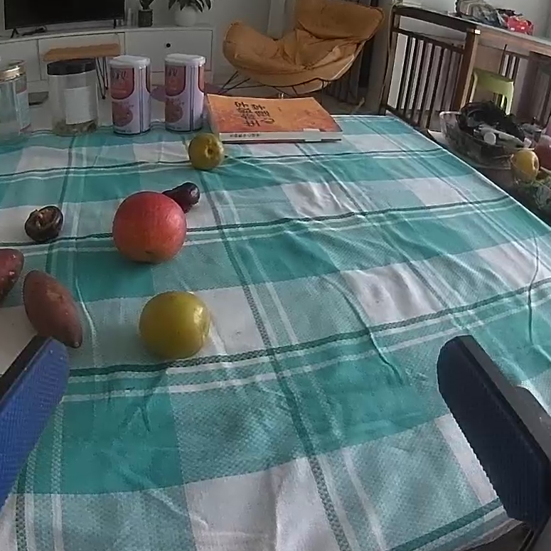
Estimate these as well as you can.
### To get to the red apple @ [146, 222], must the orange book move right or left in the picture?
Left.

### The orange book is where the red apple needs to go. Does it have to move closer to the camera or farther from the camera?
Farther.

### Is the red apple narrow enough relative to a 1 inch gripper opening?
No.

### Say whether the orange book appears up or down from the red apple in the image.
Up.

